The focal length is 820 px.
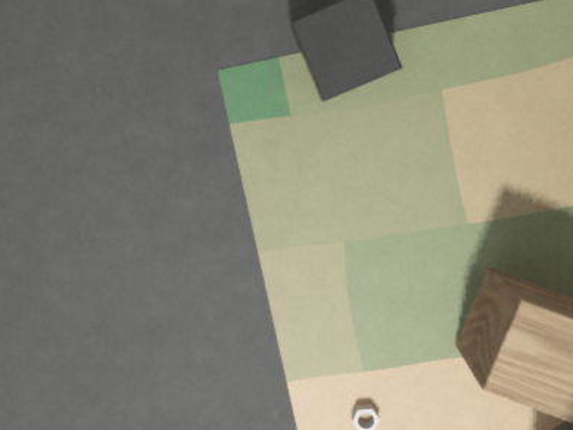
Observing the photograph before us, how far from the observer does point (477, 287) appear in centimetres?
32.2

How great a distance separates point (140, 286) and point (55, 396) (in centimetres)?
5.8

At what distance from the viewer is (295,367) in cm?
32.8

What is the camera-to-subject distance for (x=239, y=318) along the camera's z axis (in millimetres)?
326

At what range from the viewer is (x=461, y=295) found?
1.059ft

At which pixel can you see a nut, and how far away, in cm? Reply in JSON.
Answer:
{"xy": [370, 424], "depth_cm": 32.9}

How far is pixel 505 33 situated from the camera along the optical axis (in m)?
0.306

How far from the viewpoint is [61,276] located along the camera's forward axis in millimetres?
323

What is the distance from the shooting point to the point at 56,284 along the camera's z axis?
32.4 centimetres

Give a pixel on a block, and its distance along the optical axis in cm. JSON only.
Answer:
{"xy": [345, 44], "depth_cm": 27.8}

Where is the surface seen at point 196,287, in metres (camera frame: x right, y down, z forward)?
(-0.035, 0.029, 0.324)

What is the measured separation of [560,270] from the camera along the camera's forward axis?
1.053ft

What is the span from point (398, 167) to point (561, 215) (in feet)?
0.218

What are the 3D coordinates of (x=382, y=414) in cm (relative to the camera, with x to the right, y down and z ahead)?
(3.9, 8.0, 33.1)
